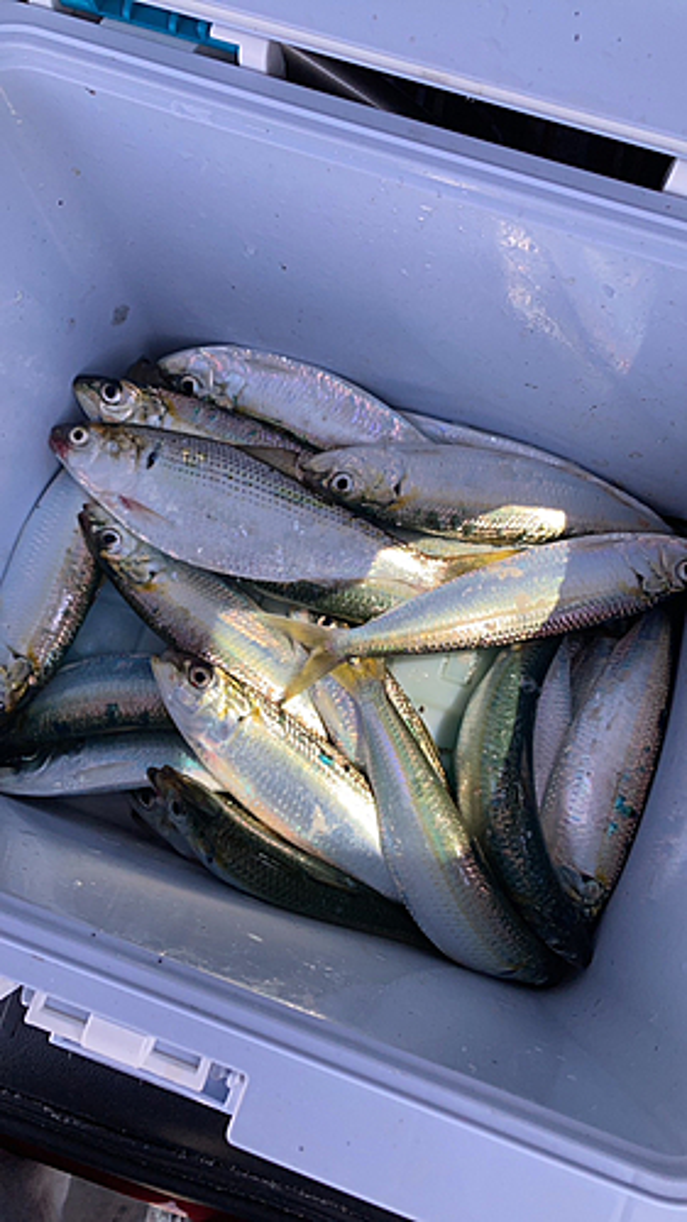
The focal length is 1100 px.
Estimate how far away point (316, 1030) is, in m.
0.393
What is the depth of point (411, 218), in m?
0.470
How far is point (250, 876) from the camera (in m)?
0.518
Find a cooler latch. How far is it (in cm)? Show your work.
Location: (135, 1052)
Opposite edges: (23, 1003), (240, 1096)
Apparent size = sqrt((240 - 23)**2 + (1096 - 1003)**2) = 236 px
Actual size ~ 8.5 cm
Distance from the camera = focal length * actual size / apparent size = 1100 * 8.5 / 236 = 39.6 cm
